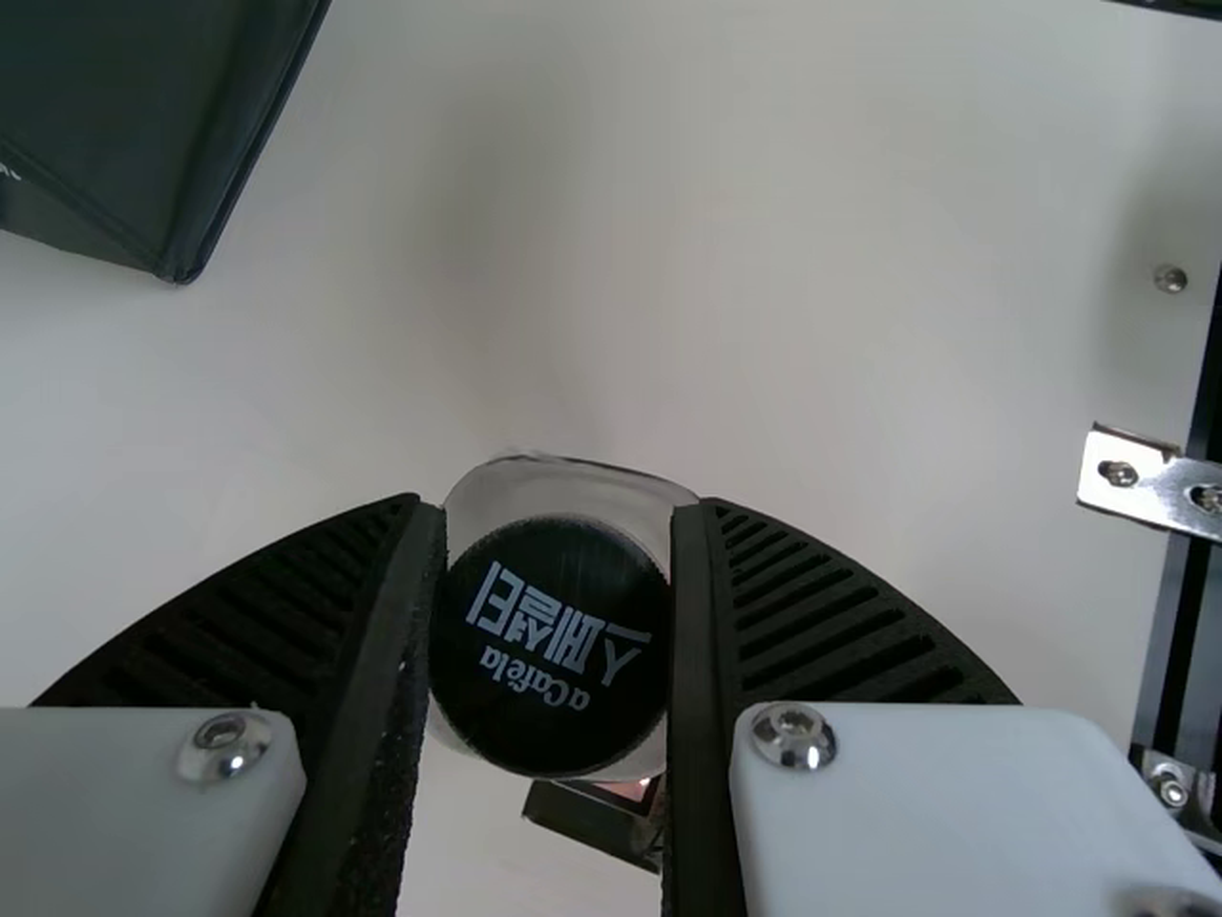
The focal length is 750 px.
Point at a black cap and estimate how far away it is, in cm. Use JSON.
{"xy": [548, 639], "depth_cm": 11.3}
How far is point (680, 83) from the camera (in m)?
0.371
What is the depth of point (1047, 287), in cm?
34.0
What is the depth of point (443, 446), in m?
0.337
